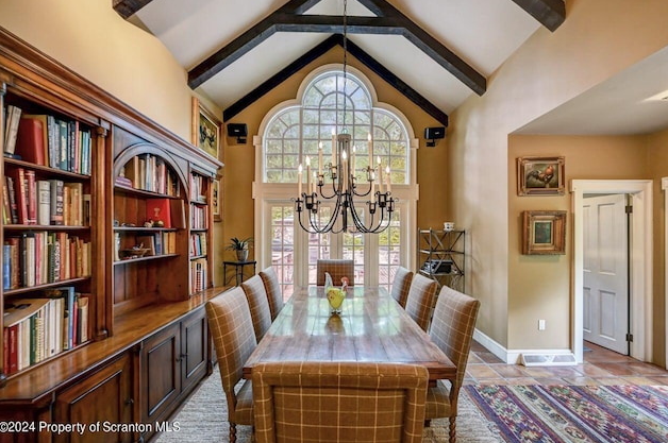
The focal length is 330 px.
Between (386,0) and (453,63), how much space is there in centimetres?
105

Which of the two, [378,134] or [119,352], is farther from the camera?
[378,134]

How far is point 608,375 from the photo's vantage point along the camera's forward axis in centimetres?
329

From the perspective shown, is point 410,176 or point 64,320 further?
point 410,176

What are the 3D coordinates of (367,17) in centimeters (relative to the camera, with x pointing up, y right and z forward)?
(230, 38, 371)

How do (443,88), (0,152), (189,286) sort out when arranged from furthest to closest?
(443,88) > (189,286) > (0,152)

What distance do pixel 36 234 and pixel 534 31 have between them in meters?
4.14

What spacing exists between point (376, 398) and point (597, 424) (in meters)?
2.45

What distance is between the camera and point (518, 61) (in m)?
3.33

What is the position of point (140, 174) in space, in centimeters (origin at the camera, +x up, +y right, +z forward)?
(38, -156, 268)

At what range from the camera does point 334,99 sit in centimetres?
520

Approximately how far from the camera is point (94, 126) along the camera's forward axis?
6.82ft

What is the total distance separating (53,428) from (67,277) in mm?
800

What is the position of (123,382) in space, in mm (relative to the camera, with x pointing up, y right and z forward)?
(-970, -1260, 1987)

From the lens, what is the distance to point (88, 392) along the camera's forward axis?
1703mm

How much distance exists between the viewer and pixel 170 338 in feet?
8.22

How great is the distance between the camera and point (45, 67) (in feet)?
5.41

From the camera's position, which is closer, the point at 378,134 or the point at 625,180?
the point at 625,180

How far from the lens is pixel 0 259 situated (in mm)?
1472

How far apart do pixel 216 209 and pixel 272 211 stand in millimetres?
821

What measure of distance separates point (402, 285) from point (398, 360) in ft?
5.64

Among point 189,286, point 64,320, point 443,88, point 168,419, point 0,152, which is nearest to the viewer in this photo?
point 0,152

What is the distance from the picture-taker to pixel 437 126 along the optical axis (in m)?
5.17
